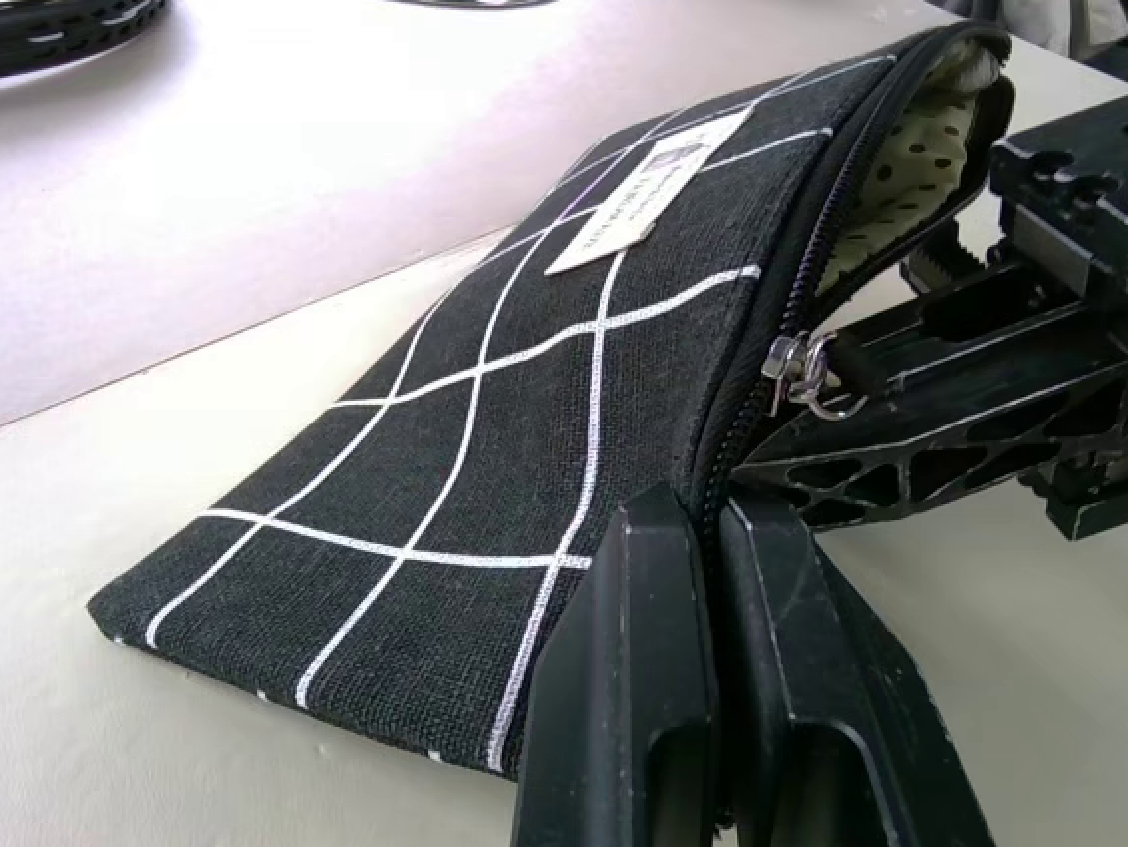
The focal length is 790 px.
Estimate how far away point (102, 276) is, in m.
0.21
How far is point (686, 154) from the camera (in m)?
0.16
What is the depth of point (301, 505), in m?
0.17
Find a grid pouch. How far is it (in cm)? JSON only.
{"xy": [381, 582], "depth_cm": 14.0}
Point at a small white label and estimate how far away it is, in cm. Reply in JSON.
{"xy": [624, 218], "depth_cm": 15.6}
